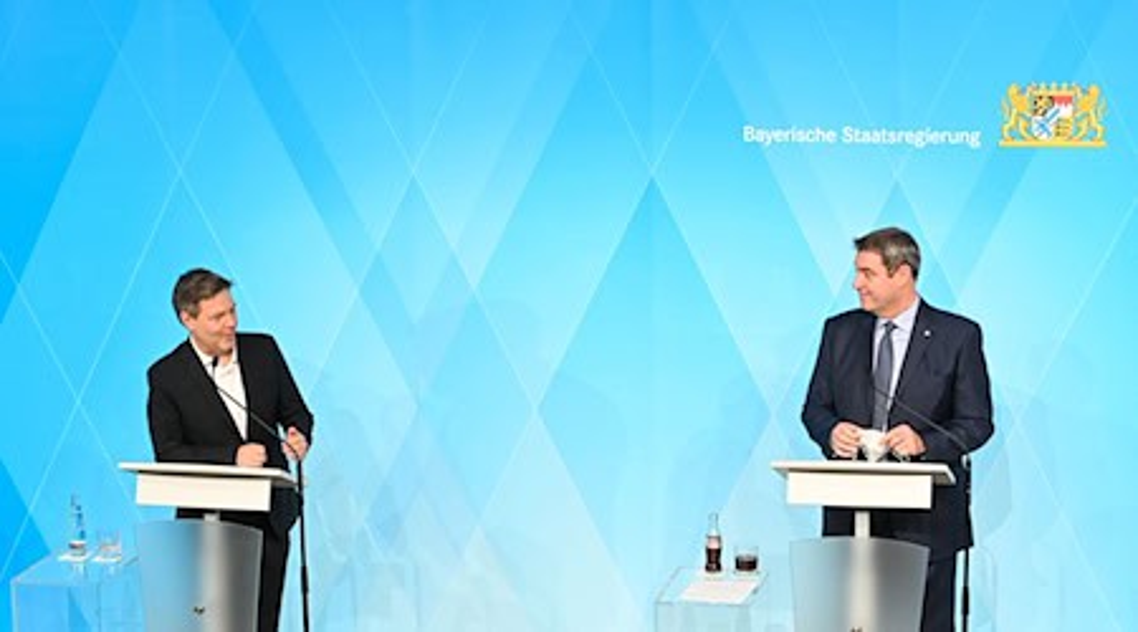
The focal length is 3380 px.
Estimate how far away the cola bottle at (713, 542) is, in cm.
989.5
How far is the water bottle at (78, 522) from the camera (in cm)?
1167.5
